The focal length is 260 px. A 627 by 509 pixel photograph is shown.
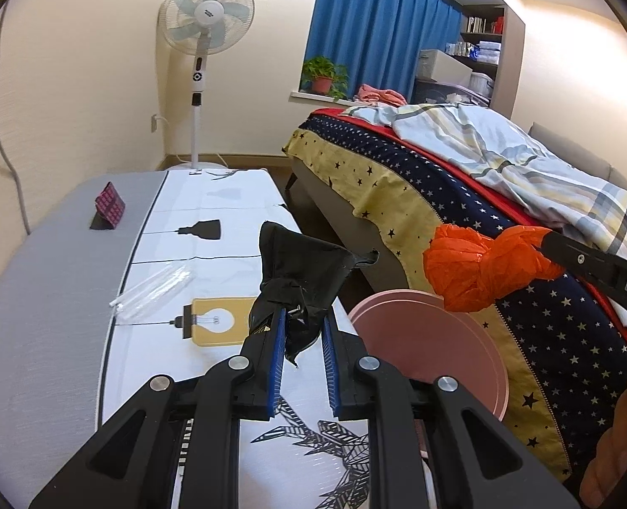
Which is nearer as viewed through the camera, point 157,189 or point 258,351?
point 258,351

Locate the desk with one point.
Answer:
(53, 311)

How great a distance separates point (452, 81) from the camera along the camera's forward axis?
1.776m

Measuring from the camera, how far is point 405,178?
0.481m

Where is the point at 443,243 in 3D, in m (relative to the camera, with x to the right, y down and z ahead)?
(0.117, -0.010, 0.212)

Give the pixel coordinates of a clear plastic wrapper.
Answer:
(154, 290)

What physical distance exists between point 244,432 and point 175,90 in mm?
1570

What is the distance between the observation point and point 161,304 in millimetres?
226

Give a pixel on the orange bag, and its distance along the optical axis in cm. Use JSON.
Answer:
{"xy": [481, 265], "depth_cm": 18.0}

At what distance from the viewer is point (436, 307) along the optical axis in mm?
367

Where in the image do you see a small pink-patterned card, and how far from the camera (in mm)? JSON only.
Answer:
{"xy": [111, 200], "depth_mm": 307}

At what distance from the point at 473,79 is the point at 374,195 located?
2478mm

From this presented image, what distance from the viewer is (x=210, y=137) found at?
4.332ft

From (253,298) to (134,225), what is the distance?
0.765ft

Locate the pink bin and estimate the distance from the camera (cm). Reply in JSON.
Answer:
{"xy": [439, 345], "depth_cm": 37.4}

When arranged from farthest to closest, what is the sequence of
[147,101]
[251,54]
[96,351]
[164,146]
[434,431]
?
[164,146]
[251,54]
[147,101]
[96,351]
[434,431]

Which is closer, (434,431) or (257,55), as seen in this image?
(434,431)

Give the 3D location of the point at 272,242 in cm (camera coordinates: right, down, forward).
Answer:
(-2.3, -0.7, 14.5)

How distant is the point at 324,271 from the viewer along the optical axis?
0.131 m

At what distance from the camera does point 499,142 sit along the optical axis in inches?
19.09

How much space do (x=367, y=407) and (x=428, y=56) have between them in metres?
2.702

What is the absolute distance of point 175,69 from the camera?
100.2cm
